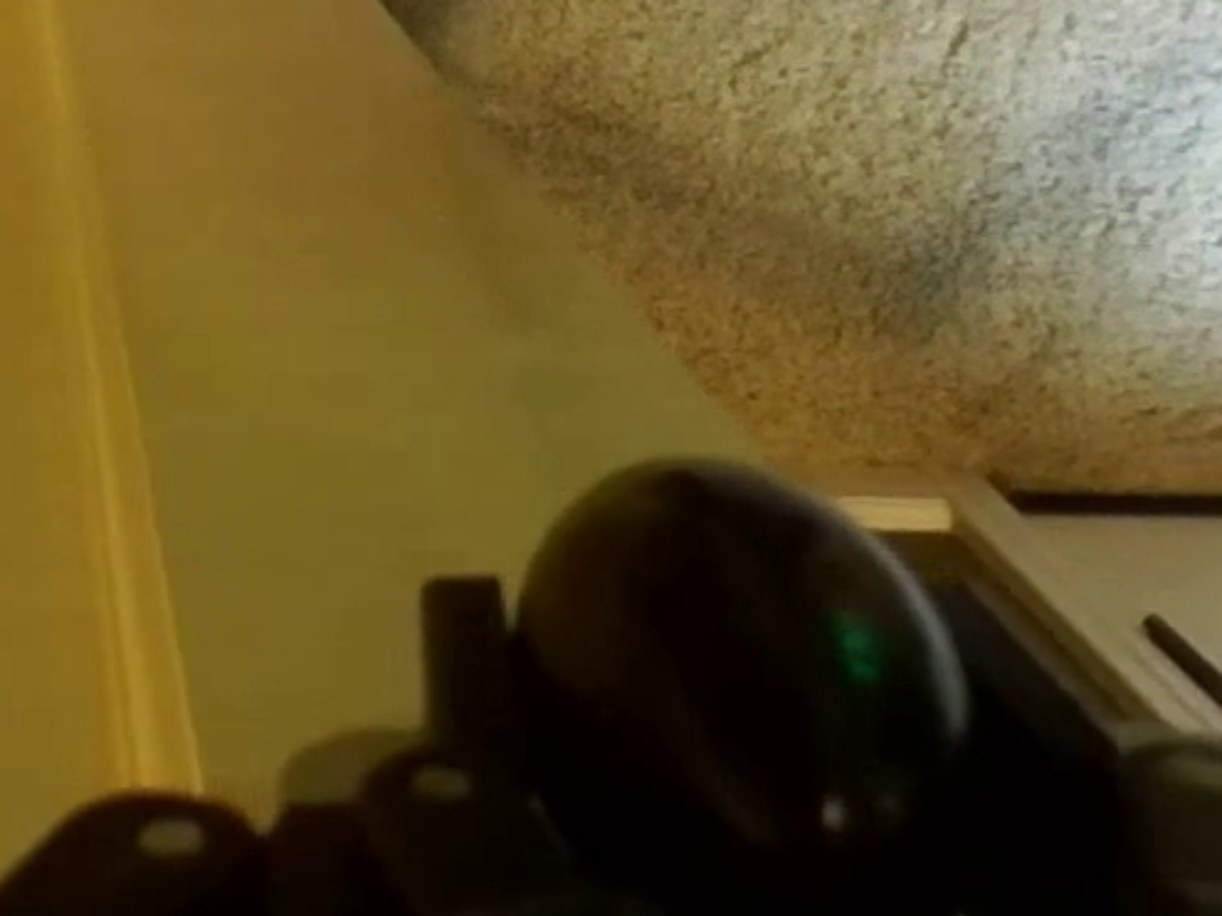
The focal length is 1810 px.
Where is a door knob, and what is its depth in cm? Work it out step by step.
Position in the image: (727, 648)
Edge pixels: (517, 637), (963, 758)
Size in the image = √((963 − 517)² + (758 − 637)²) = 462 px
Real size ≈ 3.6 cm
Depth = focal length × real size / size in the image = 1810 × 3.6 / 462 = 14.1 cm
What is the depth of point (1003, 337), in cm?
120.3
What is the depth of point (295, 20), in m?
0.528
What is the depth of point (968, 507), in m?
1.191
